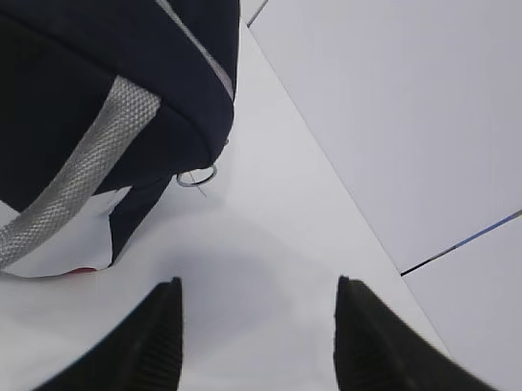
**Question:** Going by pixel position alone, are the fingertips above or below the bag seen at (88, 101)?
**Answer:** The fingertips appear below the bag seen at (88, 101) in the image.

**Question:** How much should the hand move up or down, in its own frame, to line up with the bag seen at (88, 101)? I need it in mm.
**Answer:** It's 35 millimetres up in the gripper's frame.

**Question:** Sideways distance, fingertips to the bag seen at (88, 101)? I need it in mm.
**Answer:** That's 66 millimetres left.

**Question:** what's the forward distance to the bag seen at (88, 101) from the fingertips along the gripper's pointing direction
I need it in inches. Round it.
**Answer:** Approximately 4 inches.

